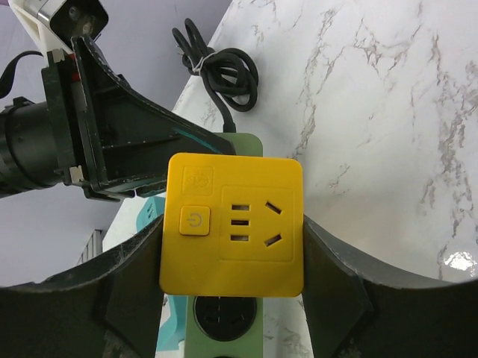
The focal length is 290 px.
Planning a pinch grasp on the square yellow plug: how wide is it?
~58 millimeters

What's the depth to the square yellow plug?
~123 millimeters

